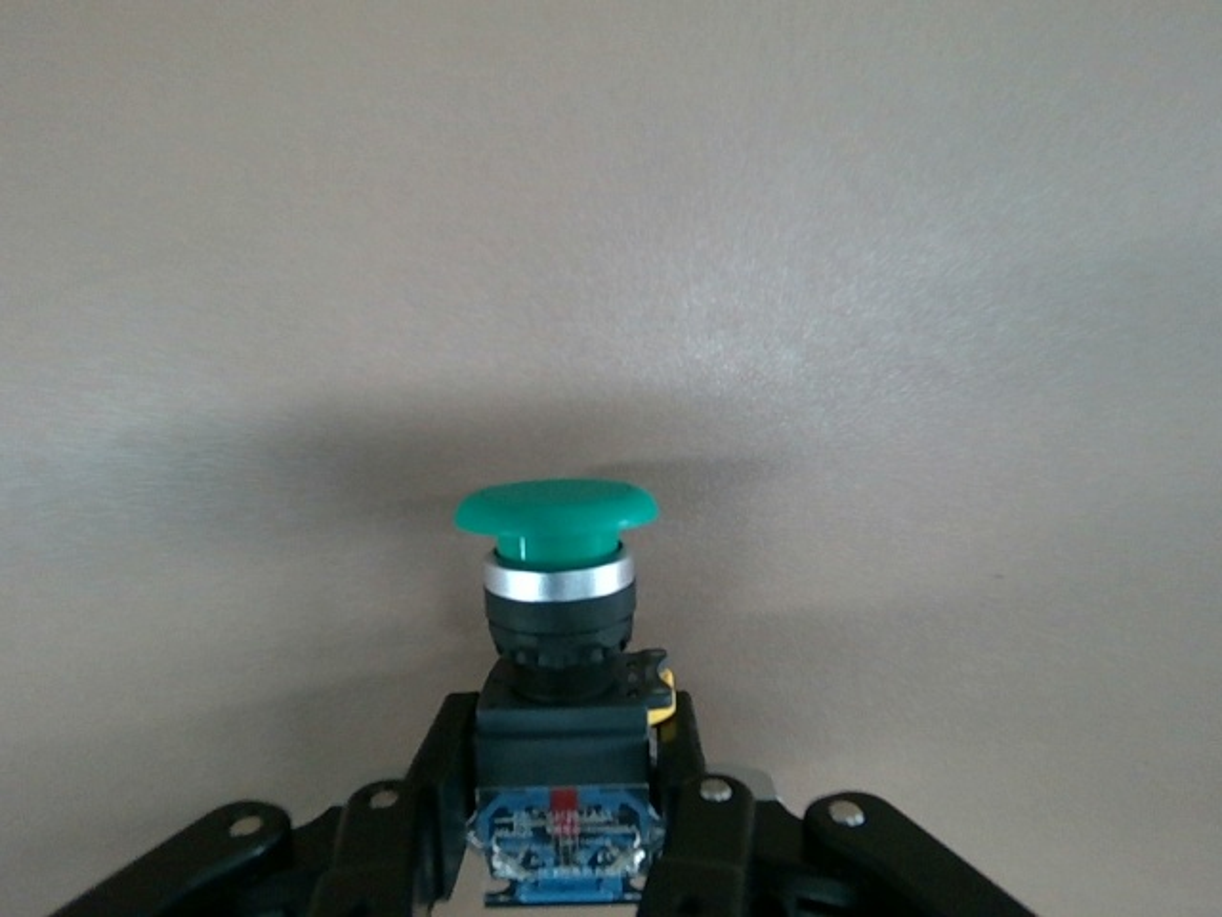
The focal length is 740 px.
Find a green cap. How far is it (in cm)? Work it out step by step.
Position in the image: (562, 524)
Opposite edges: (461, 528), (652, 521)
Span in the image = sqrt((652 - 461)^2 + (528 - 521)^2) = 191 px
True span ≈ 3.7 cm
Depth = focal length * true span / span in the image = 740 * 3.7 / 191 = 14.3 cm
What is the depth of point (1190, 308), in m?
0.17
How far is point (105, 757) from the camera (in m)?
0.18
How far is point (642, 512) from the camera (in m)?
0.14
